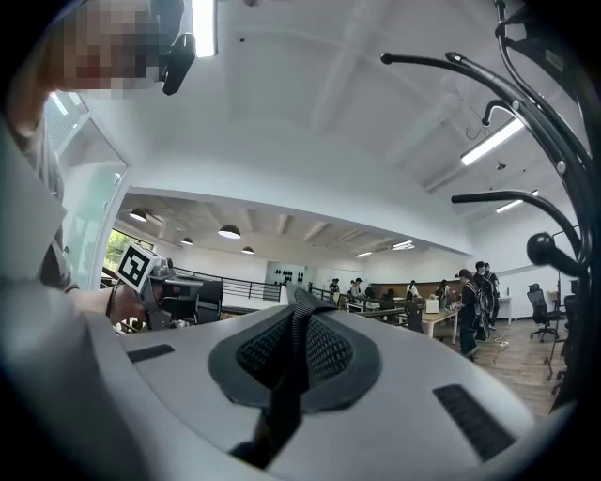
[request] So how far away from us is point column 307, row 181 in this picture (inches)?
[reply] 72.7 in.
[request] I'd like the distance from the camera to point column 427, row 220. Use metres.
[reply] 2.319 m, roughly.
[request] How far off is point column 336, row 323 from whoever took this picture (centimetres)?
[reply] It's about 7.2 cm away.
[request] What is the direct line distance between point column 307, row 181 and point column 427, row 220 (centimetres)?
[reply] Around 256.5 cm.
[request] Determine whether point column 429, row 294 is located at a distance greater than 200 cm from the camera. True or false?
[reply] true
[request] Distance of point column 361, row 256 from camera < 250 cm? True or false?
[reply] false
